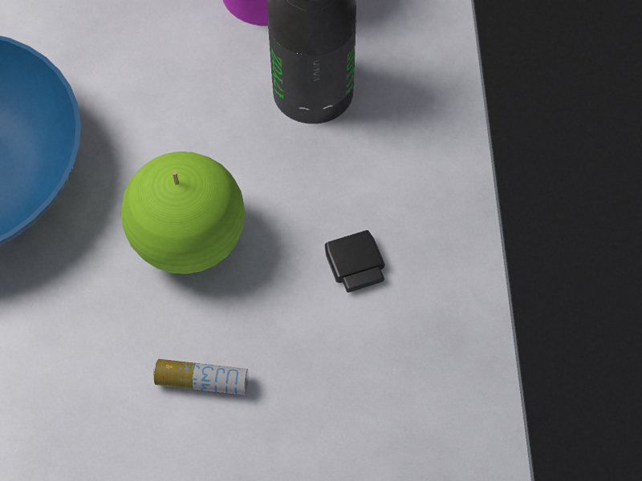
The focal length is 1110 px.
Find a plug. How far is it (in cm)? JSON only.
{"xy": [355, 260], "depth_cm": 63.9}
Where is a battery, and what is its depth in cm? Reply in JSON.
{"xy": [201, 377], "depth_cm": 59.9}
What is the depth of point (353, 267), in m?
0.637
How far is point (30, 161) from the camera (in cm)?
67.7
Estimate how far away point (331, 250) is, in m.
0.642
